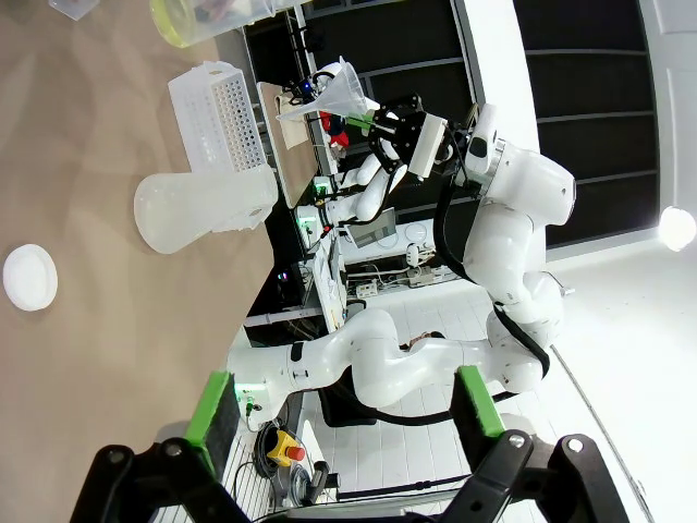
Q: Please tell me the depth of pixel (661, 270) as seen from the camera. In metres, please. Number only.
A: 3.963
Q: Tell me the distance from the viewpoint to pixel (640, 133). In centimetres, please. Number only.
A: 414.3
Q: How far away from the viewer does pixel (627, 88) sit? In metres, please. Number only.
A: 3.889
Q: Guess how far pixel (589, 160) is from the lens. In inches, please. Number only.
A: 168.5
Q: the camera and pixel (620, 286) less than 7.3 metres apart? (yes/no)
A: yes
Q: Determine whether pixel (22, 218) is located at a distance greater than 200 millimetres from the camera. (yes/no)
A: yes
